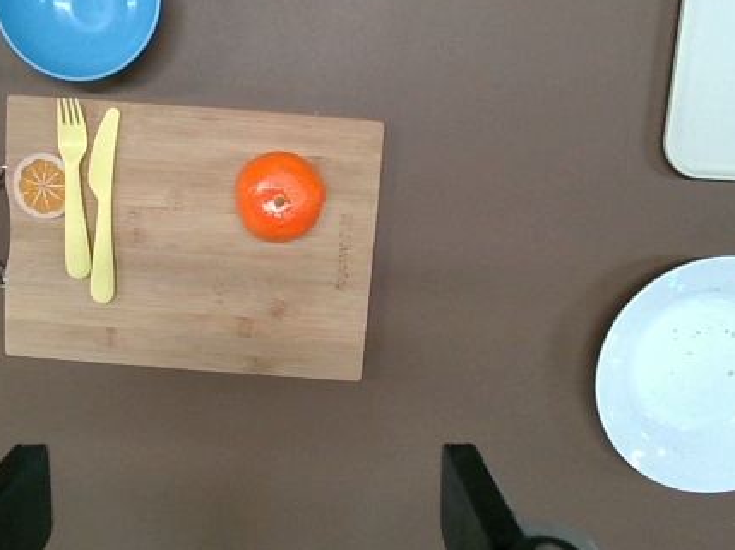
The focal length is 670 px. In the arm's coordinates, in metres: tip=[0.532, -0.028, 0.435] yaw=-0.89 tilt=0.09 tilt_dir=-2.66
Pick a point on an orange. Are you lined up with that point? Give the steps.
Orange: at (278, 187)
Where the gripper would land: (285, 202)
Gap right in the image ≈ -0.006 m
Gap up in the image ≈ 0.012 m
Image right, in the arm's axes = (cos(yaw), sin(yaw)) = (cos(-0.89), sin(-0.89)) = (0.629, -0.777)
Image up, in the arm's axes = (-sin(yaw), cos(yaw)) = (0.777, 0.629)
Move = gap right * image right + gap up * image up = -0.006 * (0.629, -0.777) + 0.012 * (0.777, 0.629) = (0.006, 0.012) m
Target = tip + move = (0.532, -0.028) + (0.006, 0.012) = (0.538, -0.016) m
Length of the move = sqrt(0.006^2 + 0.012^2) = 0.013 m
Lined up (within 0.02 m)? 0.013 < 0.02, so yes
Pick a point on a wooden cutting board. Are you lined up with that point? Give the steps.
Wooden cutting board: at (213, 298)
Where the gripper would land: (285, 202)
Gap right in the image ≈ -0.070 m
Gap up in the image ≈ -0.095 m
Image right, in the arm's axes = (cos(yaw), sin(yaw)) = (cos(-0.89), sin(-0.89)) = (0.629, -0.777)
Image up, in the arm's axes = (-sin(yaw), cos(yaw)) = (0.777, 0.629)
Move = gap right * image right + gap up * image up = -0.070 * (0.629, -0.777) + (-0.095) * (0.777, 0.629) = (-0.118, -0.005) m
Target = tip + move = (0.532, -0.028) + (-0.118, -0.005) = (0.414, -0.033) m
Length of the move = sqrt((-0.118)^2 + (-0.005)^2) = 0.118 m
Lined up (within 0.02 m)? 0.118 >= 0.02, so no
